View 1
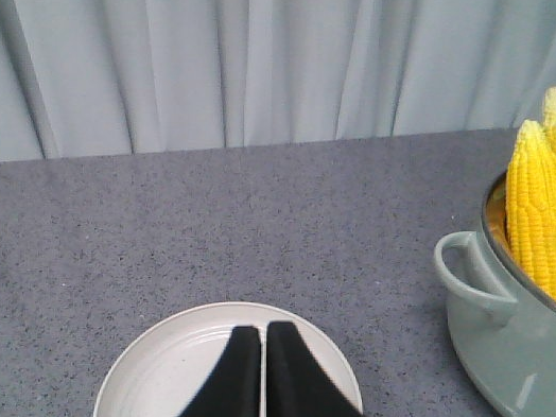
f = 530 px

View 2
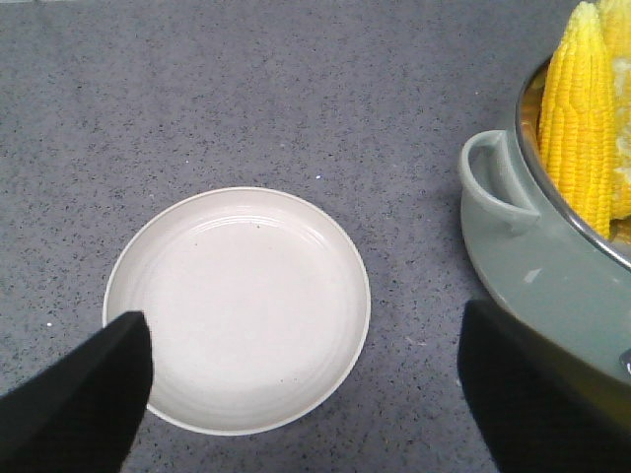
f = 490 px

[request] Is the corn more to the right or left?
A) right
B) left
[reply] A
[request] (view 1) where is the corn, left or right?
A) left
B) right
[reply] B
